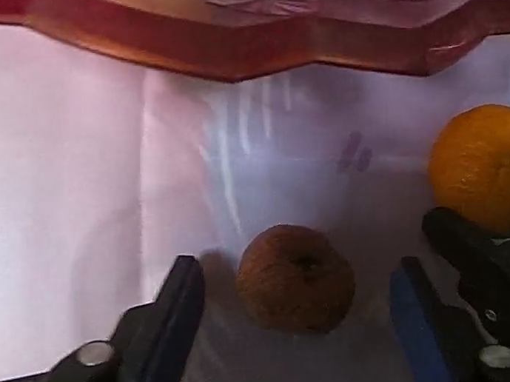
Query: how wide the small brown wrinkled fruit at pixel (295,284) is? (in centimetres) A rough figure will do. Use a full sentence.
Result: The real width of the small brown wrinkled fruit at pixel (295,284) is roughly 3 cm.
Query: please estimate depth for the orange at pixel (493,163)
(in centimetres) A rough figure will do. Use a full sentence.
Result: In camera coordinates, the orange at pixel (493,163) has a depth of 13 cm.
